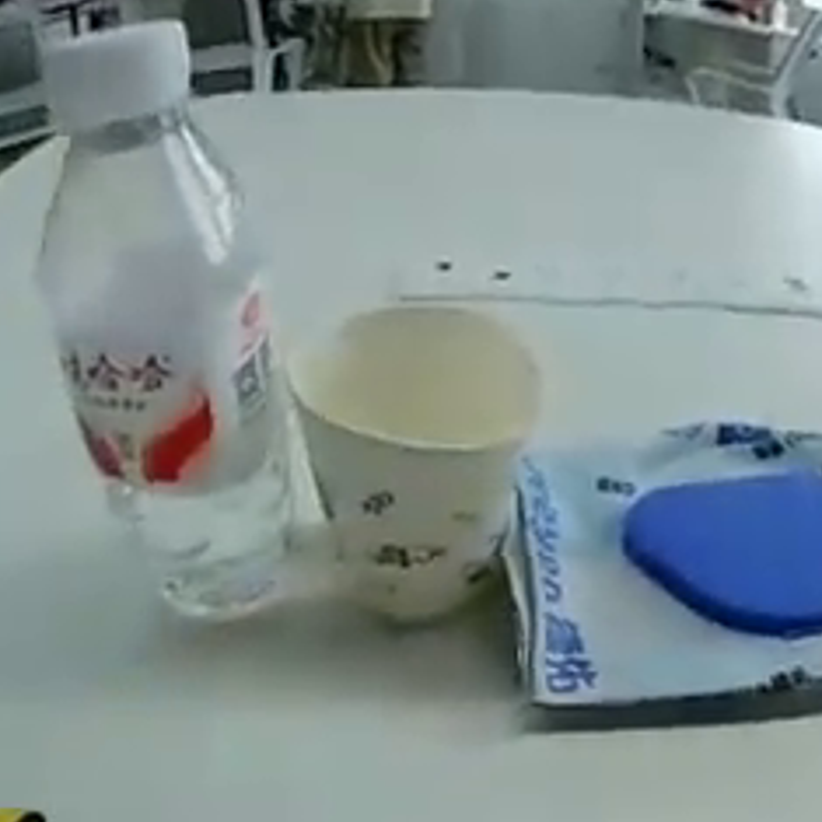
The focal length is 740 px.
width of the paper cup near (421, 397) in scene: 58 millimetres
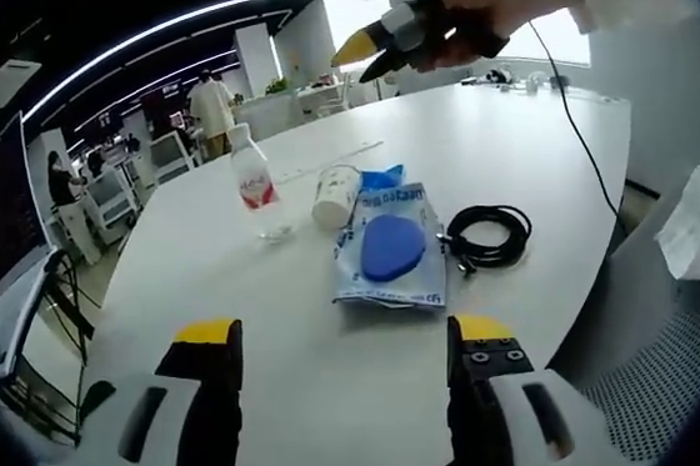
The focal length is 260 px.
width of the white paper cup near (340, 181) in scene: 55 millimetres
